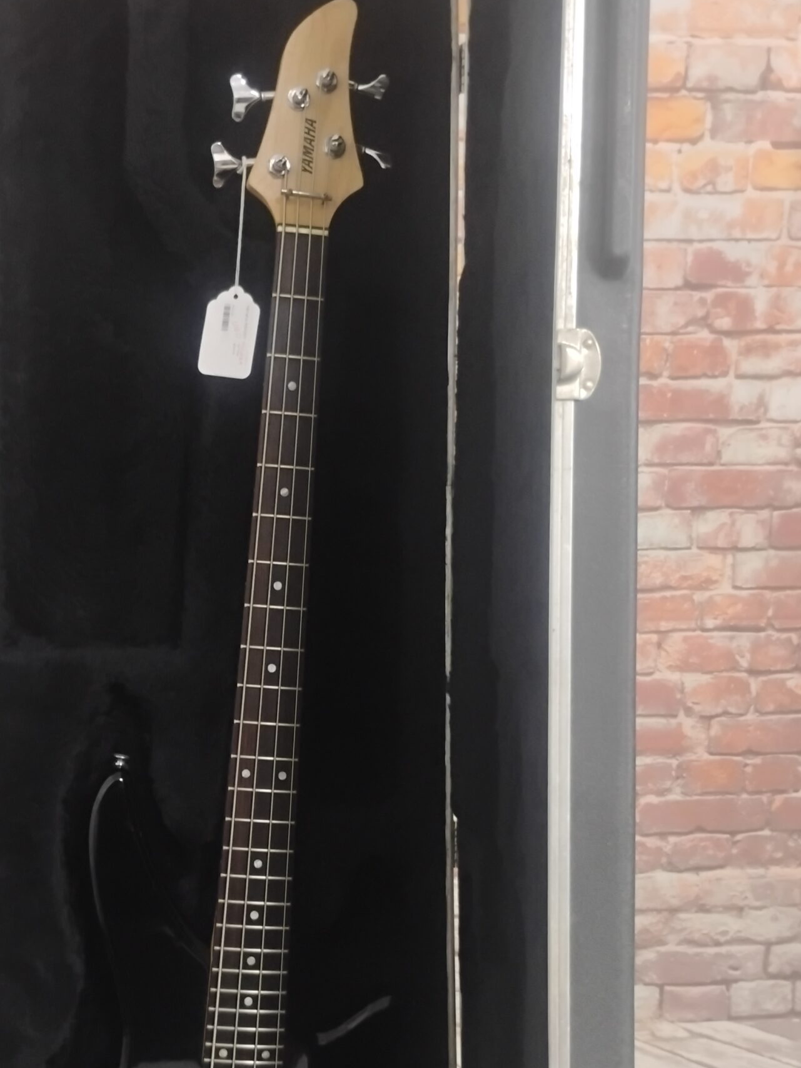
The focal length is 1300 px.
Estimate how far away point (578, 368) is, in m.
0.654
